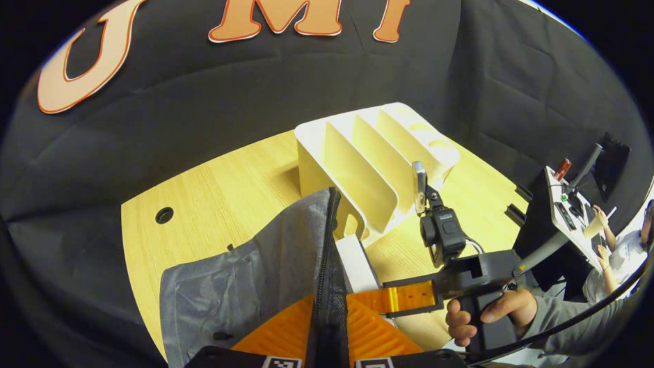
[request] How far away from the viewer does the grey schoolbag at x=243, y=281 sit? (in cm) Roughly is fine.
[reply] Approximately 33cm
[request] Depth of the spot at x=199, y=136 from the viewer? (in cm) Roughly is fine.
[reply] Approximately 52cm
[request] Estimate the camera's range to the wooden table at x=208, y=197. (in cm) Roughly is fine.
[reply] Approximately 50cm
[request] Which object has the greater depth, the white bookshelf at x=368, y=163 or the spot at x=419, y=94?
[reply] The spot at x=419, y=94
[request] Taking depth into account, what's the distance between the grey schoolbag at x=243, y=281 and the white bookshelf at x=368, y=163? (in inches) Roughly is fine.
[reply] Approximately 13in
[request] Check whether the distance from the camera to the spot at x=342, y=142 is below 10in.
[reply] No
